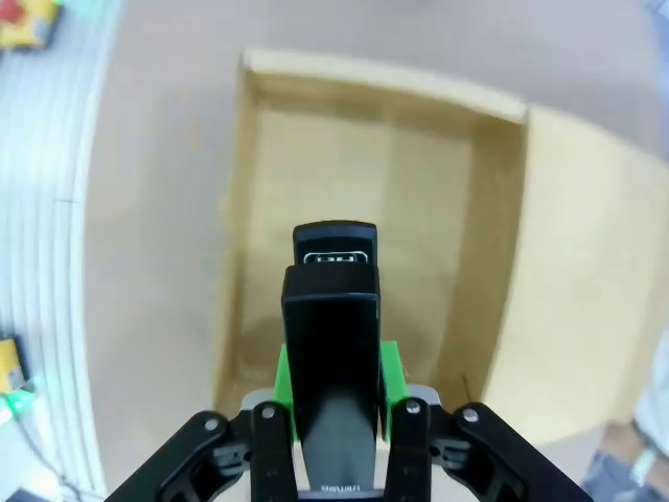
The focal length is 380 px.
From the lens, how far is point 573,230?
0.225m

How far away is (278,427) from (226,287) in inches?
5.78

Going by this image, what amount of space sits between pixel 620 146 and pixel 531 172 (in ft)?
0.314

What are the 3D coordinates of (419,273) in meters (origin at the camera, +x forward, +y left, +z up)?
(0.308, -0.070, -0.012)

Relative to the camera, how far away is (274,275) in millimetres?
298

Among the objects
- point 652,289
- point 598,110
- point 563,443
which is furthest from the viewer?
point 563,443

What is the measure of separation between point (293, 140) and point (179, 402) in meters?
0.249

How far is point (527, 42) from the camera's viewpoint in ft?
0.941

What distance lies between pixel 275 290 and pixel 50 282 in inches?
13.90

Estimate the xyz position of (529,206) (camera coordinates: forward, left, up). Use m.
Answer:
(0.219, -0.124, 0.034)

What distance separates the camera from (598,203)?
22.5cm

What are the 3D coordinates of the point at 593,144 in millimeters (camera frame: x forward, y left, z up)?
(217, -184, 81)

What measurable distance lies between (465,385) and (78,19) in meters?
0.632

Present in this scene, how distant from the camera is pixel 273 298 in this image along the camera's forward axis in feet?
0.987

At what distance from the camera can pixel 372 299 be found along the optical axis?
101 millimetres

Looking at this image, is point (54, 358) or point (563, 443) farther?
point (54, 358)

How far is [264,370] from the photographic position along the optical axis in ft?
1.012

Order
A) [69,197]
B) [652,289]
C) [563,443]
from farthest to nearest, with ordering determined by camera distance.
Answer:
[69,197] > [563,443] > [652,289]

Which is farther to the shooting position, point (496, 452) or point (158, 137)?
point (158, 137)

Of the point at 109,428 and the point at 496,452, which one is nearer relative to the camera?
the point at 496,452

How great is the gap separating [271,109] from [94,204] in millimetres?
172

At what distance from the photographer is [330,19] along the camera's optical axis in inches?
10.73

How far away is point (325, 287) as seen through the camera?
103mm
